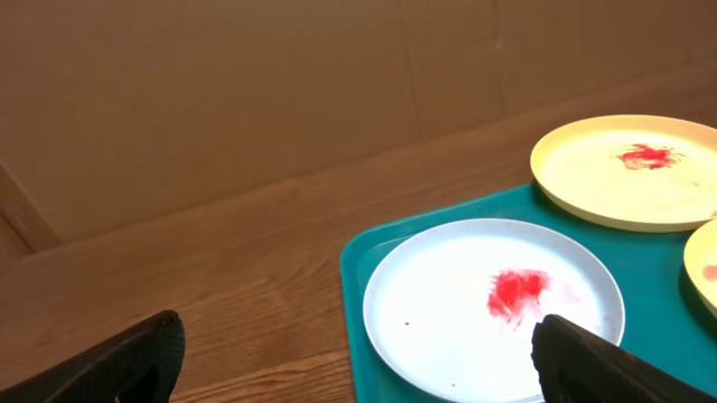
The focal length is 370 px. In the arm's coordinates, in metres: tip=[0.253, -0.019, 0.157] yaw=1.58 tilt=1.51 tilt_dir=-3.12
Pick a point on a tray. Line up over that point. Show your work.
Tray: pixel (670, 329)
Going straight down, the gripper lands: below the image
Gap right in the image ≈ 0.175 m
Gap up in the image ≈ 0.100 m
Image right, in the arm's axes = (cos(yaw), sin(yaw)) = (cos(1.58), sin(1.58)) = (-0.009, 1.000)
Image up, in the arm's axes = (-sin(yaw), cos(yaw)) = (-1.000, -0.009)
Move = gap right × image right + gap up × image up = 0.175 × (-0.009, 1.000) + 0.100 × (-1.000, -0.009) = (-0.102, 0.174) m
Goal = tip + move = (0.253, -0.019) + (-0.102, 0.174) = (0.151, 0.155) m
Length of the move = √((-0.102)² + 0.174²) = 0.202 m
Already lined up (within 0.02 m)? 0.202 ≥ 0.02, so no
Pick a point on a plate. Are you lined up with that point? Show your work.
Plate: pixel (484, 273)
Going straight down, the gripper lands: below the image
Gap right in the image ≈ 0.075 m
Gap up in the image ≈ 0.180 m
Image right, in the arm's axes = (cos(yaw), sin(yaw)) = (cos(1.58), sin(1.58)) = (-0.009, 1.000)
Image up, in the arm's axes = (-sin(yaw), cos(yaw)) = (-1.000, -0.009)
Move = gap right × image right + gap up × image up = 0.075 × (-0.009, 1.000) + 0.180 × (-1.000, -0.009) = (-0.181, 0.073) m
Goal = tip + move = (0.253, -0.019) + (-0.181, 0.073) = (0.072, 0.054) m
Length of the move = √((-0.181)² + 0.073²) = 0.195 m
Lined up (within 0.02 m)? 0.195 ≥ 0.02, so no
